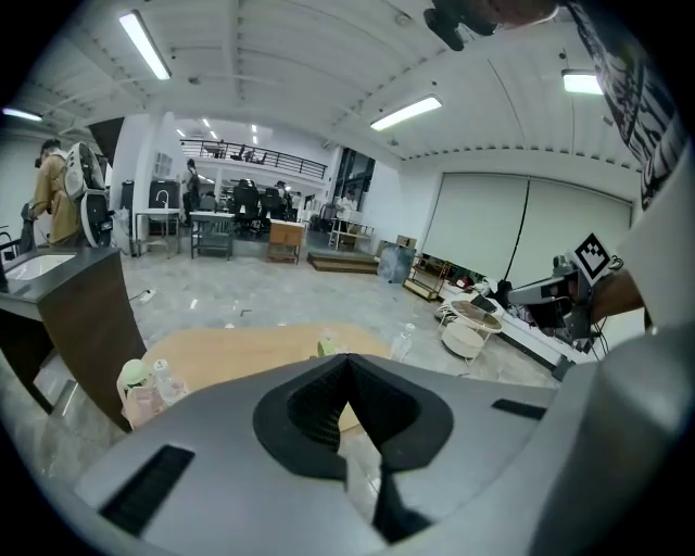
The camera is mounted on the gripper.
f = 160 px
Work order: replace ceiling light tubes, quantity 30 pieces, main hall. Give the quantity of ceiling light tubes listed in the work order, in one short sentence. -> The work order lists 30 pieces.
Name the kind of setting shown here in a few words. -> A large indoor workspace
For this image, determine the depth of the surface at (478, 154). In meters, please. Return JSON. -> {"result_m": 2.05}
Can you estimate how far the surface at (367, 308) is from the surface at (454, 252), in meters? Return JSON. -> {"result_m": 2.22}
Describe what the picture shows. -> A wide fisheye view looks past a grey gripper with black jaws towards a light wooden table with bottles on it, in a bright room with desks, people and a railed upper level.
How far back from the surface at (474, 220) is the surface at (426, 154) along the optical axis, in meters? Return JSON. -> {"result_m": 0.38}
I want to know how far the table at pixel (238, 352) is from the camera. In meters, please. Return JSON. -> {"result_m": 0.51}
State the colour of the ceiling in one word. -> White
